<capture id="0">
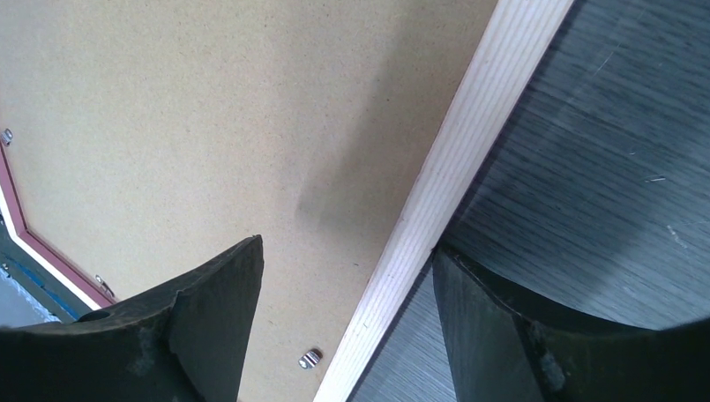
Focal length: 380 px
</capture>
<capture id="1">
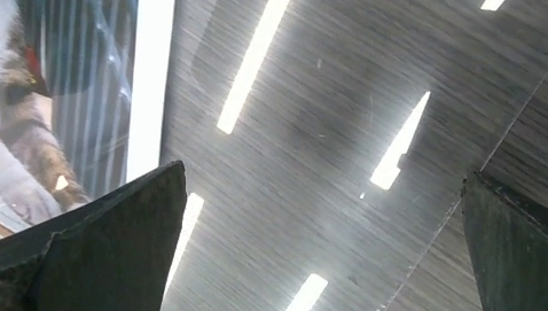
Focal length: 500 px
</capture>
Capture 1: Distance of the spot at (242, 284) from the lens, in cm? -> It's about 20.8 cm away.
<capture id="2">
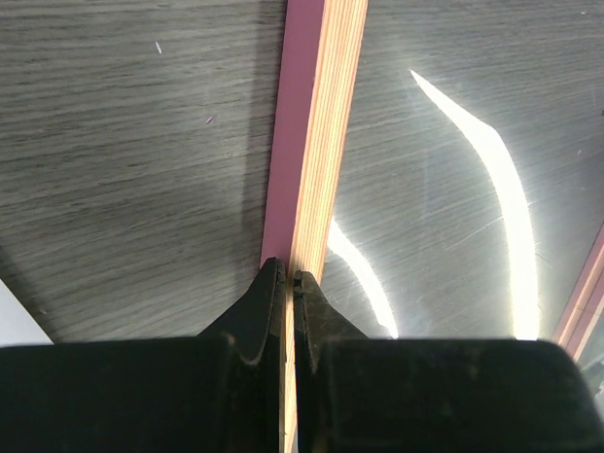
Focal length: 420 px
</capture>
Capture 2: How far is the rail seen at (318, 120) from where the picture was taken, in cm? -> Depth: 12.9 cm.
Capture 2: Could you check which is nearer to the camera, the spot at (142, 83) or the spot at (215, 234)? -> The spot at (142, 83) is closer.
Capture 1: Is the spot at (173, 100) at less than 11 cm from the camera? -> no
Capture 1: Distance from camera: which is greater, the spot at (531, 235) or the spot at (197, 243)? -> I'd go with the spot at (197, 243).
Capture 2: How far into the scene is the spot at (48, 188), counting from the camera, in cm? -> It's about 11.4 cm away.
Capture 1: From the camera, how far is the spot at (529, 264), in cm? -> It's about 9.6 cm away.
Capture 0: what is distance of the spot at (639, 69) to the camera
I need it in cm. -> It's about 10.1 cm away.
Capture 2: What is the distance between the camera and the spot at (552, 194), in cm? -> It's about 27.3 cm away.
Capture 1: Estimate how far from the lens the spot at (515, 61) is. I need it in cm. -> It's roughly 12.7 cm from the lens.
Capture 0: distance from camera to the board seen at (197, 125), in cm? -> 18.2 cm.
